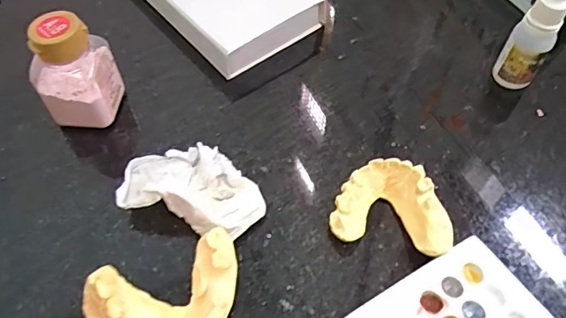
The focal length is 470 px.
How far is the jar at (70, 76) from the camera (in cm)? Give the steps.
Endpoints: (71, 11), (71, 127)
Real size: about 7.3 cm
Size in the image = 127 - 11 = 116 px
Depth = focal length * real size / size in the image = 470 * 7.3 / 116 = 29.6 cm
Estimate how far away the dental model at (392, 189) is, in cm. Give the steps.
Endpoints: (328, 222), (452, 222)
Real size: about 6.7 cm
Size in the image = 452 - 328 = 124 px
Depth = focal length * real size / size in the image = 470 * 6.7 / 124 = 25.4 cm
